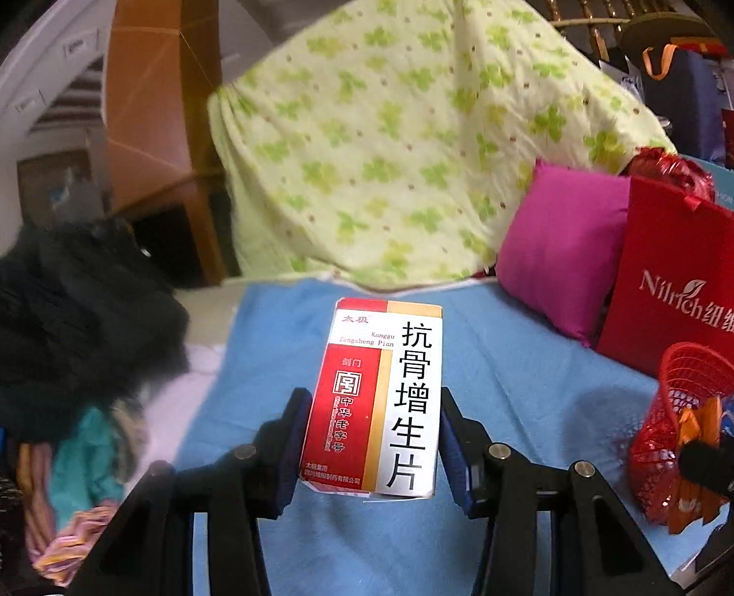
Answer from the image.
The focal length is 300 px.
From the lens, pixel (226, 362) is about 59 centimeters away.
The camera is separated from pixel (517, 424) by 35 centimeters.
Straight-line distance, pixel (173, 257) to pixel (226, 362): 57 centimeters.
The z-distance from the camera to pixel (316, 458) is 9 centimeters.
